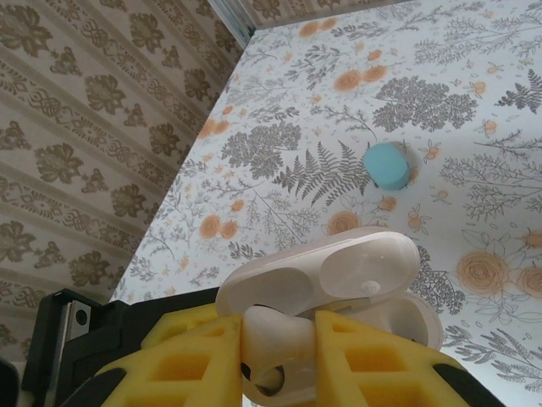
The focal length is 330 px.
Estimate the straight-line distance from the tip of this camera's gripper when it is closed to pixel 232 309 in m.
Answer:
0.014

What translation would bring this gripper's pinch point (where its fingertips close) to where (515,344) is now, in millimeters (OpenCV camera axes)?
(198, 81, 175)

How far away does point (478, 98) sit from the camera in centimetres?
38.0

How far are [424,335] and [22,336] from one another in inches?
25.93

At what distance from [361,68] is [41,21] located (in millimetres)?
481

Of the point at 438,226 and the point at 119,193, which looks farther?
the point at 119,193

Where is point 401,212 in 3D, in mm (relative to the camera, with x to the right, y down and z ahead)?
(143, 10, 367)

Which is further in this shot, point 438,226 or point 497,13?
point 497,13

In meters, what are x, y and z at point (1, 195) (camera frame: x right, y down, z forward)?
(-0.403, -0.012, 0.484)

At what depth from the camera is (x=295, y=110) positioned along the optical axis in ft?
1.744

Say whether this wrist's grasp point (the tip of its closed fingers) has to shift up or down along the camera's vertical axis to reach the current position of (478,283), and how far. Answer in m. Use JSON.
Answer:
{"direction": "down", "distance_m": 0.038}

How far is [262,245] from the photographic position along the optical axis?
44.6 cm

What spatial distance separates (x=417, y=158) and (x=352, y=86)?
16.8 cm

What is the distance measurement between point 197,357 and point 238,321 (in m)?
0.016

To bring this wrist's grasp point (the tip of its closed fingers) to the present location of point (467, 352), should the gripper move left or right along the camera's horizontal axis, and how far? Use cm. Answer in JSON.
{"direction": "right", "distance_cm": 16.6}

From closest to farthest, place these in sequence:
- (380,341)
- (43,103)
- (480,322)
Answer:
(380,341) < (480,322) < (43,103)

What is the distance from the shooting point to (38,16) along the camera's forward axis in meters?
0.480

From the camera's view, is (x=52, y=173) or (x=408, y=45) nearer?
(x=408, y=45)

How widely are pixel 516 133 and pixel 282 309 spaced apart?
1.206 feet

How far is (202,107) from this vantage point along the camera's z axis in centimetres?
73.0

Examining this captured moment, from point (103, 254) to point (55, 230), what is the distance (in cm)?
9.8

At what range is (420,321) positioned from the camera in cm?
9.2

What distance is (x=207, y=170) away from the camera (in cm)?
57.8

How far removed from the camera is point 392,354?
0.227ft

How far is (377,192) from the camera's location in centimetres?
39.3

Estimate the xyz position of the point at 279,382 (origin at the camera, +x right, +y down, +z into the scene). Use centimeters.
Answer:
(0.2, 5.0, 9.2)

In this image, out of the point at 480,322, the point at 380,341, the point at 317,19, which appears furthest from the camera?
the point at 317,19
